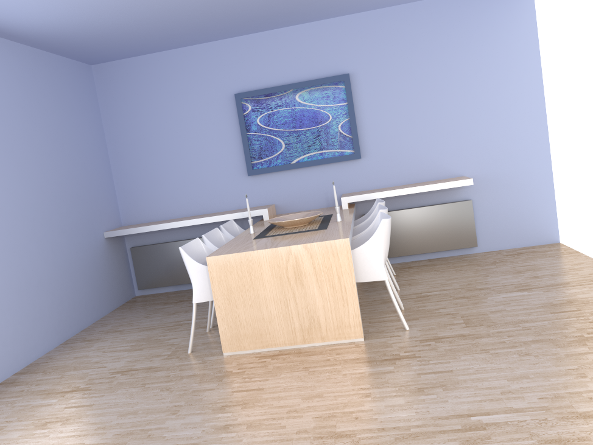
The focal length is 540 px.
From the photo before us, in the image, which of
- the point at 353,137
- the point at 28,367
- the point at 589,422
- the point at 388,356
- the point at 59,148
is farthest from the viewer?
the point at 353,137

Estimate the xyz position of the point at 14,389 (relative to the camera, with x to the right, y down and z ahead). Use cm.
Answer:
(-200, 118, 382)

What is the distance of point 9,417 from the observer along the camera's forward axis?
333 centimetres

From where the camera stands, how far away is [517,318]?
12.0 feet

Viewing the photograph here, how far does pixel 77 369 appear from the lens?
4043 millimetres

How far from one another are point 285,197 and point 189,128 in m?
1.32

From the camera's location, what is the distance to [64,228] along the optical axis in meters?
5.11

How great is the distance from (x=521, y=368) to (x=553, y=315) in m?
0.89

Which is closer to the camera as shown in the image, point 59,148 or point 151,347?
point 151,347

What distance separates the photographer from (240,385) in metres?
3.27

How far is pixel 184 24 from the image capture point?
505cm

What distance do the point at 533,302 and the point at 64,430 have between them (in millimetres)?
3203

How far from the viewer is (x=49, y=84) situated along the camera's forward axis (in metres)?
5.19

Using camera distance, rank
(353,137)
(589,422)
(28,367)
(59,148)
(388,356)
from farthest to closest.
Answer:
(353,137) → (59,148) → (28,367) → (388,356) → (589,422)

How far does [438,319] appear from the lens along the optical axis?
12.8 feet

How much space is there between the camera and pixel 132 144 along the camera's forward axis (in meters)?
6.14

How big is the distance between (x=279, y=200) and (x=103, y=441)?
3.58 metres

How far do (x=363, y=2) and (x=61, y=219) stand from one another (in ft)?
11.7

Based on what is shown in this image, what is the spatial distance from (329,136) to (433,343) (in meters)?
2.92

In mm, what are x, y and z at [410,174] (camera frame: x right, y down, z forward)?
(1225, -516, 5799)

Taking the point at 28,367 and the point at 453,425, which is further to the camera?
the point at 28,367

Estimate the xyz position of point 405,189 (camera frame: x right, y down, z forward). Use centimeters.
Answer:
(109, -33, 537)

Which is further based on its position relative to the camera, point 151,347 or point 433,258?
point 433,258
